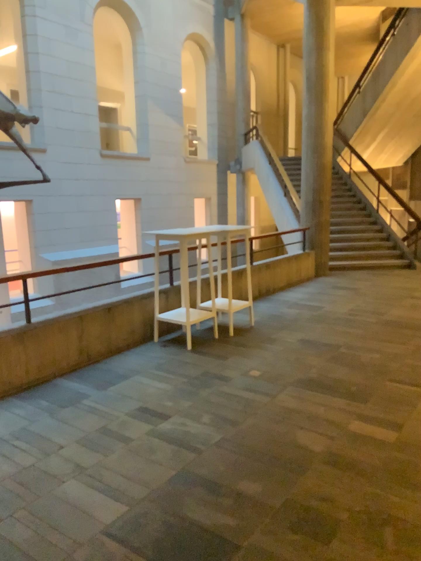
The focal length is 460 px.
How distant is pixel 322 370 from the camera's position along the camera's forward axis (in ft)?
13.0

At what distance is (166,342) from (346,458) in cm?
251

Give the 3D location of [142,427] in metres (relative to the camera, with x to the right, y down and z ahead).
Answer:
(-0.45, 1.02, 3.05)

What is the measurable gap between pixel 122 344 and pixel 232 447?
2148 millimetres

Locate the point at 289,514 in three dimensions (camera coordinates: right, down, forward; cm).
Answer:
(38, 116, 220)

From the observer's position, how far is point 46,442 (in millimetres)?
2893

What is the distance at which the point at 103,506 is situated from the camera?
2.29m

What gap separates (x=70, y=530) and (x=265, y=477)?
102 cm

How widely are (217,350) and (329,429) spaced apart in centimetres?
171

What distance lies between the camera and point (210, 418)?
316 centimetres

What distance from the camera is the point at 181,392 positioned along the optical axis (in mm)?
3598

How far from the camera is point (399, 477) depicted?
246 centimetres

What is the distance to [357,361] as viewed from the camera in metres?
4.14

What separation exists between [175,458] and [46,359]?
5.83ft

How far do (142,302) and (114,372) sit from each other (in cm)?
97

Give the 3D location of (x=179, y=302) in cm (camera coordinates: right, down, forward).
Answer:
(-31, 29, 478)

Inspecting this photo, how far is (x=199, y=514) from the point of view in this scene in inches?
87.4

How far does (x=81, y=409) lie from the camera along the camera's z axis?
3.34 metres
